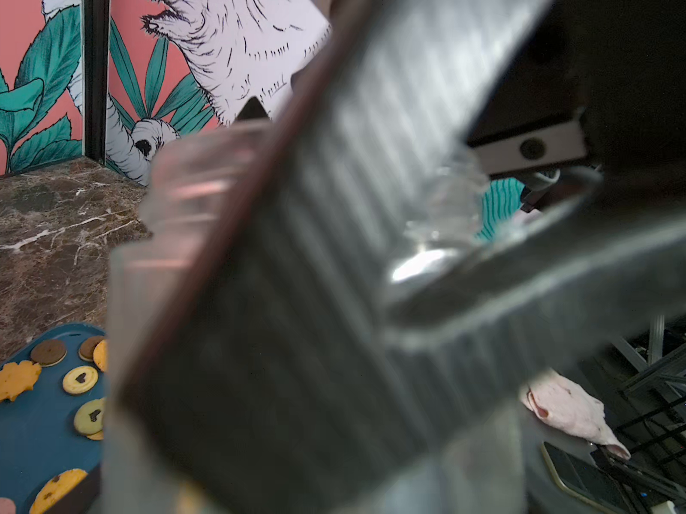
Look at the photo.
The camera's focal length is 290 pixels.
<question>is point (x=0, y=381) behind point (x=8, y=52) depth-wise
(yes/no)</question>
<answer>No.</answer>
<question>What is the distance between point (x=8, y=52) and point (x=99, y=240), measured point to point? Tell me briefly.</question>
<answer>Straight line: 13.7 in.</answer>
<question>Is point (x=99, y=240) set back farther from the camera than point (x=261, y=53)? (yes/no)</question>
<answer>No.</answer>
<question>Next: point (x=242, y=96) or point (x=10, y=213), which is closer to the camera? Answer in a sentence.</question>
<answer>Point (x=10, y=213) is closer to the camera.</answer>
<question>distance between point (x=0, y=381) and point (x=261, y=53)? Answer in a sentence.</question>
<answer>I'd say 23.5 in.</answer>
